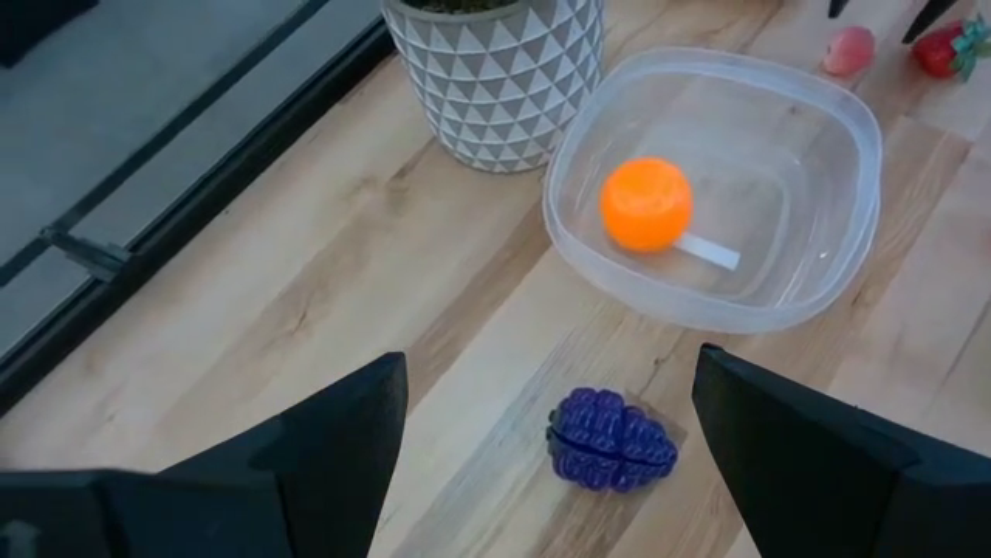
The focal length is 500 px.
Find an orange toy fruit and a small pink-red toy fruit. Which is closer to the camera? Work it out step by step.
Orange toy fruit: pixel (644, 202), depth ≈ 27.8 cm
Small pink-red toy fruit: pixel (847, 59), depth ≈ 34.1 cm
Comparison: 27.8 < 34.1
Answer: orange toy fruit
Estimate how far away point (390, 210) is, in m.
0.36
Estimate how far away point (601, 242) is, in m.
0.33
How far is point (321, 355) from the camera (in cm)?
32.4
